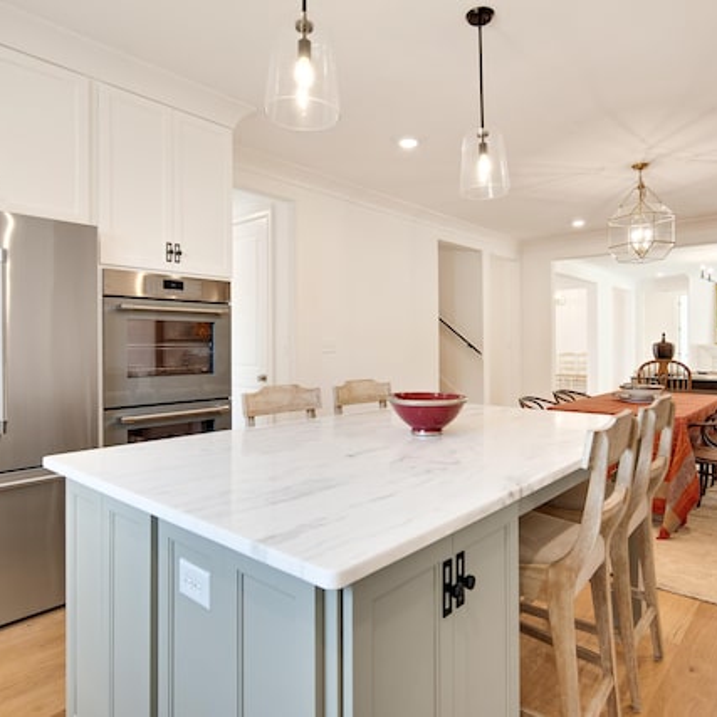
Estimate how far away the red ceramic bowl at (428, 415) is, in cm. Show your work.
Endpoints: (389, 401), (465, 401)
Real span ≈ 26.9 cm
Span in pixels = 465 − 389 = 76 px
Focal length ≈ 530 px
Distance = focal length × real span / span in pixels = 530 × 26.9 / 76 = 187.6 cm
